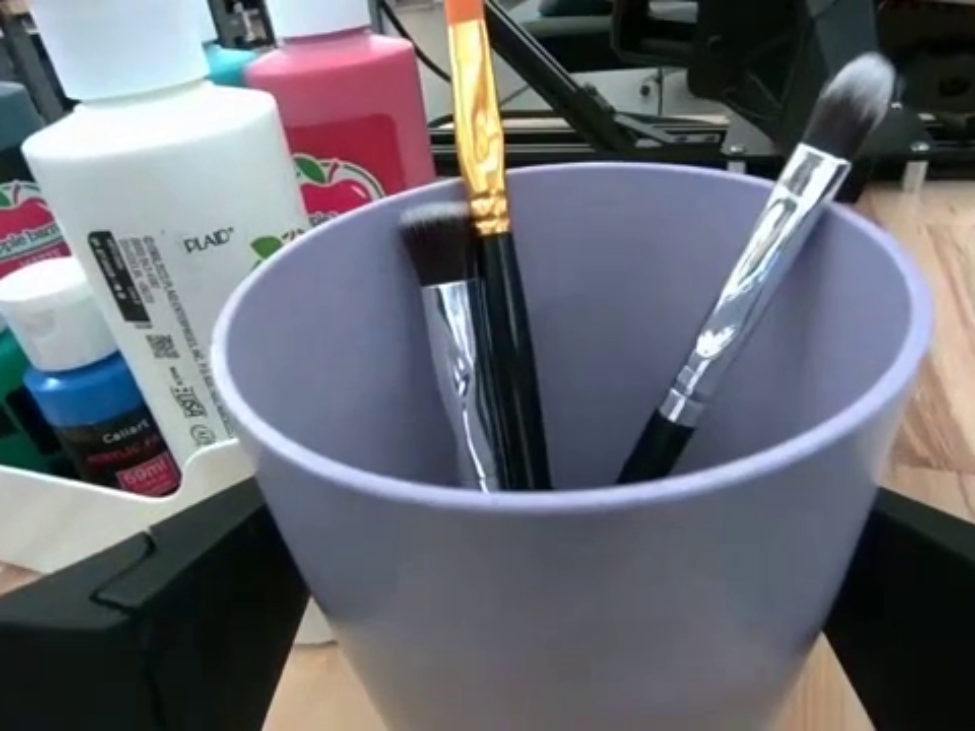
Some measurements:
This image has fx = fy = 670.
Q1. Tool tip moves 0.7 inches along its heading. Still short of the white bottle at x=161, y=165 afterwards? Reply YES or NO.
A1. YES.

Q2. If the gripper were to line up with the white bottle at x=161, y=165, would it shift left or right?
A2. From what I can see, left.

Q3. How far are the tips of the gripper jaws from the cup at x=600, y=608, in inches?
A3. Estimated at 2.1 inches.

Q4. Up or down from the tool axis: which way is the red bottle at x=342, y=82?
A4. Go up.

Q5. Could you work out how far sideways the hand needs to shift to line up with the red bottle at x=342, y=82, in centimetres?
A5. Should be 5.0 centimetres left.

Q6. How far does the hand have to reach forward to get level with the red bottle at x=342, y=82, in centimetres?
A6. Around 9.2 centimetres to go.

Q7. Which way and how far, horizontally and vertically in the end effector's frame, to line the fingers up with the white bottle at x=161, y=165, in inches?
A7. You'd move 2.9 inches left and 1.9 inches up.

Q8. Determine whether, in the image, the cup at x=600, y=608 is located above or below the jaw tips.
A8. In the image, the cup at x=600, y=608 is below the jaw tips.

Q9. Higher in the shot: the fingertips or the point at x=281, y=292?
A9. In the shot, the point at x=281, y=292 appears higher than the fingertips.

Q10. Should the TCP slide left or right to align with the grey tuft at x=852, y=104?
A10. right

